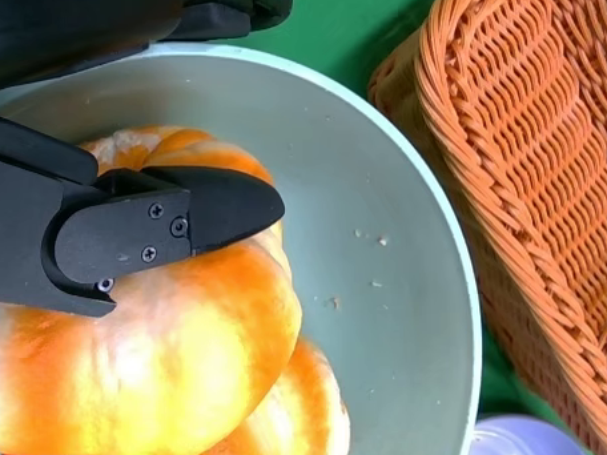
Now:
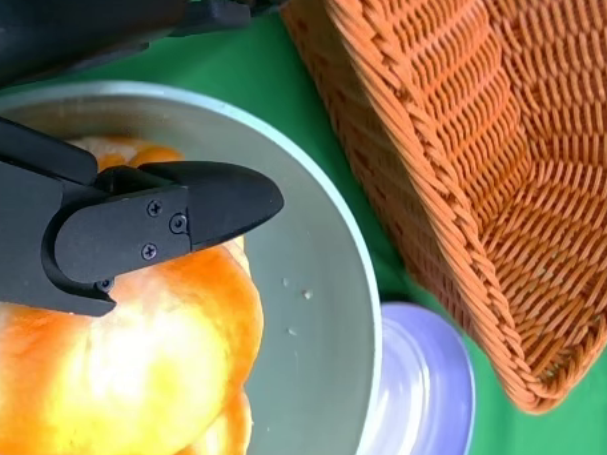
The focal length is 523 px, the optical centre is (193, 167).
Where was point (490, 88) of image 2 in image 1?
[597, 187]
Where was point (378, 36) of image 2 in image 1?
[496, 180]
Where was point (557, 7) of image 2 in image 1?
out of view
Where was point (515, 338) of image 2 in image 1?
out of view
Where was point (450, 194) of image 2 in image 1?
[574, 325]
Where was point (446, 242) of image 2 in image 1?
[572, 371]
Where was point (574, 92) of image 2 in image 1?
out of view
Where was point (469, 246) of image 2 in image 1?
[597, 375]
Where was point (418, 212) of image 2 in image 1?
[535, 331]
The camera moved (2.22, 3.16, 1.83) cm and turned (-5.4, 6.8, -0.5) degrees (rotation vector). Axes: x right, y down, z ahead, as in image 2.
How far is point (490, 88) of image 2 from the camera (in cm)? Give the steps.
Match in image 1: (597, 187)
Lens distortion: too large to triangulate
Depth: about 31.2 cm
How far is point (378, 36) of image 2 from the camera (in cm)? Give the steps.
Match in image 1: (496, 180)
Lens distortion: small
Without the rotation = (496, 180) rotated by (5.4, -6.8, 0.5) degrees = (419, 134)
Disparity in y = 134 - 36 = 98 px
Pixels from centre = 134 - 167 = -33 px
Depth = (focal length * move down - pixels from centre * move ahead) / disparity = (523 * 3.16 - (-33) * 1.83) / 98 = (1652.68 - (-60.39)) / 98 = 1713.07 / 98 = 17.5 cm
